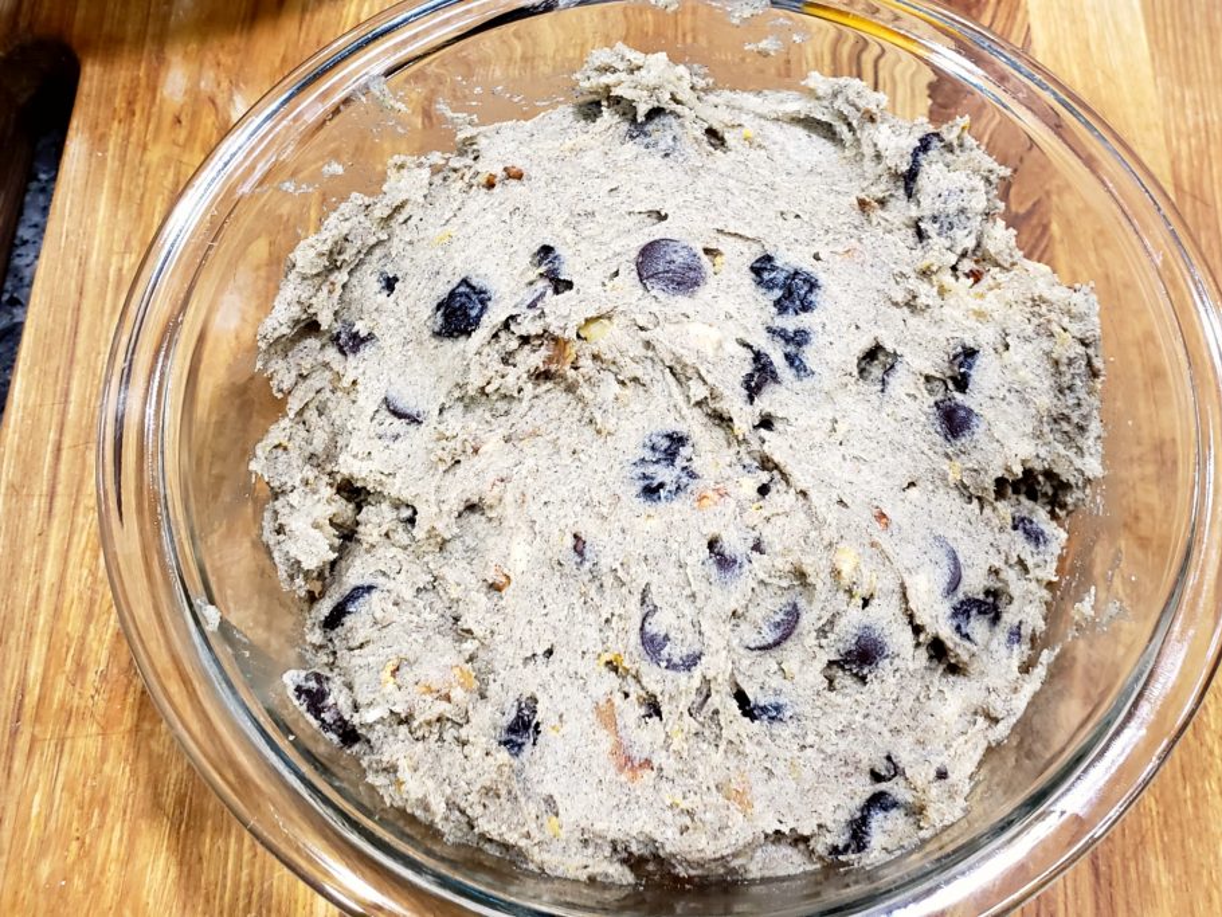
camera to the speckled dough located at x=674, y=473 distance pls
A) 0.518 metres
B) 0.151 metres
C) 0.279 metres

C

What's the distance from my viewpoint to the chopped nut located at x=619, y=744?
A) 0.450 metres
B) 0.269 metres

B

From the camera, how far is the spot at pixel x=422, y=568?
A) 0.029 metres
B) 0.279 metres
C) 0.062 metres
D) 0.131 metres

B

